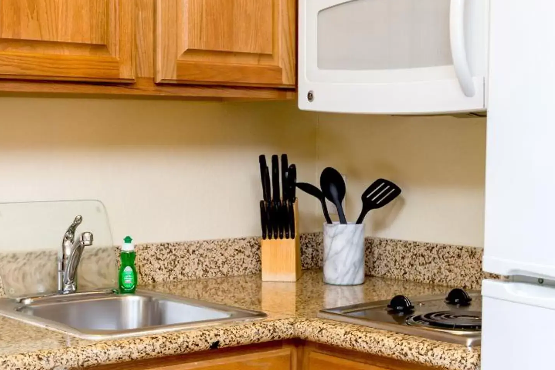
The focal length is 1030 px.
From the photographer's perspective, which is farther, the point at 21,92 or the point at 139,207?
the point at 139,207

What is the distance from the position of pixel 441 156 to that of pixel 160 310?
796 millimetres

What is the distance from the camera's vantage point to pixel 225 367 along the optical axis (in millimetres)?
2038

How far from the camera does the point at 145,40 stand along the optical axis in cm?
224

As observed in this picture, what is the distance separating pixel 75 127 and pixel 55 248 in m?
0.30

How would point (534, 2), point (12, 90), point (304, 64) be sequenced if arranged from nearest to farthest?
point (534, 2)
point (12, 90)
point (304, 64)

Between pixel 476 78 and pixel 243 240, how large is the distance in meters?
1.00

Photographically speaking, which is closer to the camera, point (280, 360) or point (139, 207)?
point (280, 360)

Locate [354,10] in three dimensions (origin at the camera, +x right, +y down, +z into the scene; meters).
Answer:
(0.17, -0.39, 2.31)

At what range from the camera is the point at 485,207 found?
201 cm

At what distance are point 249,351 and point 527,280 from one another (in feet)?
2.06

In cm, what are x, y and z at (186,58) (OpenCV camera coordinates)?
(-20, -29, 230)

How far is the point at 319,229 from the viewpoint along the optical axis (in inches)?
116

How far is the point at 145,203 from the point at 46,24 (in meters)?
0.69

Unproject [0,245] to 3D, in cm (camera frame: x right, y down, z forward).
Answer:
(-64, 14, 237)

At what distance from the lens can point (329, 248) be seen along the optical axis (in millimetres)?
2583

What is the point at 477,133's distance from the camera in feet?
8.18

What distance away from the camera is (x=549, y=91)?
1.62m

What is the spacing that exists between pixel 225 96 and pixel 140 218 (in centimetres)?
43

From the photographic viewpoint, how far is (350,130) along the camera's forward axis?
286 centimetres

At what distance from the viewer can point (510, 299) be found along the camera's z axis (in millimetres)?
1689

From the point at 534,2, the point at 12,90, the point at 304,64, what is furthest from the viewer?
the point at 304,64

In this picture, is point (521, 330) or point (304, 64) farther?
point (304, 64)
